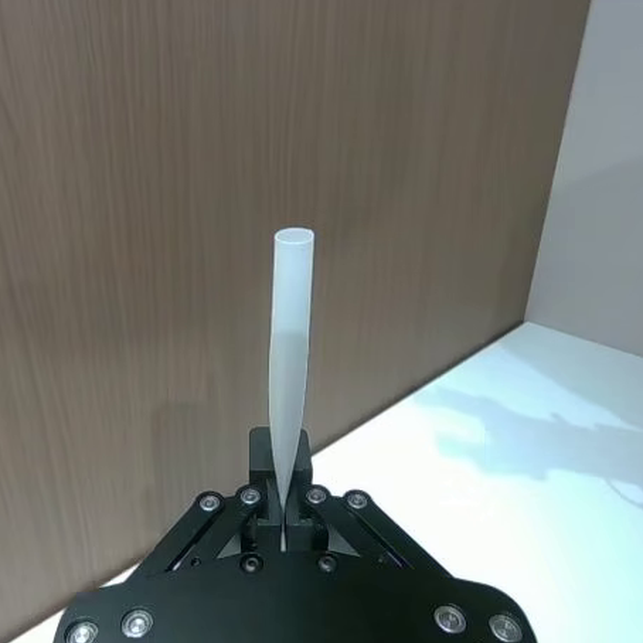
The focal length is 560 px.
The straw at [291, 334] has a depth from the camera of 0.141 m.
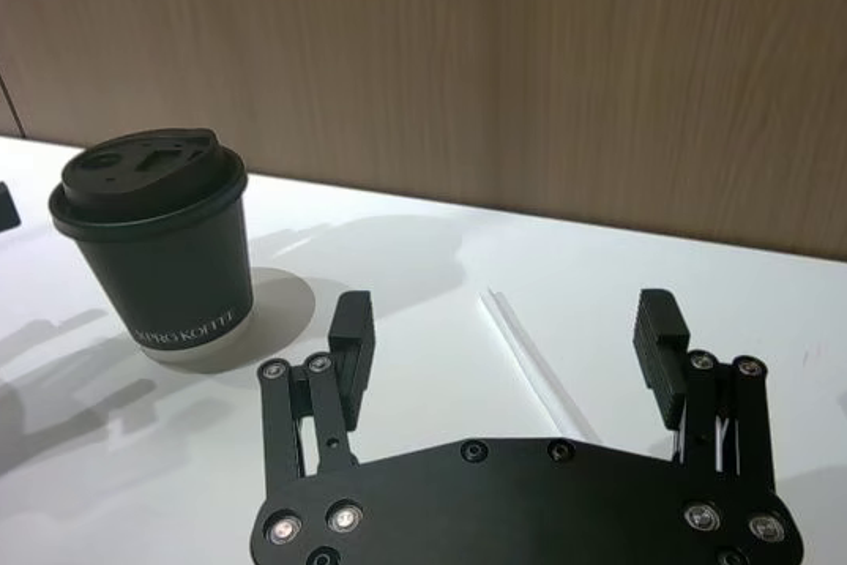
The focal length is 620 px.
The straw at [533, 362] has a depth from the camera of 0.326 m.
